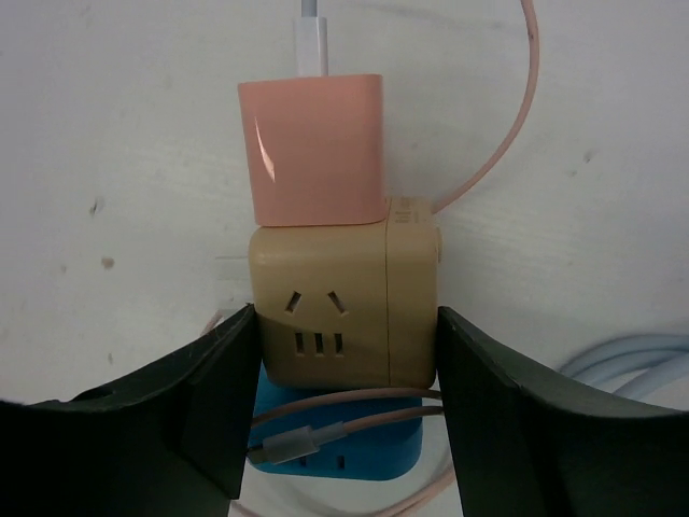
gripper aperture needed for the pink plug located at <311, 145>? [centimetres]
4.0 cm.

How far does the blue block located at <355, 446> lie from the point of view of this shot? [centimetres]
13.7 cm.

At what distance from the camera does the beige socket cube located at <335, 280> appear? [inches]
4.9 in.

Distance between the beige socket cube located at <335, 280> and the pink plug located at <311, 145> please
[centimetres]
3.9 cm.

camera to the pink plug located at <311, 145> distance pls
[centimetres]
12.1 cm.

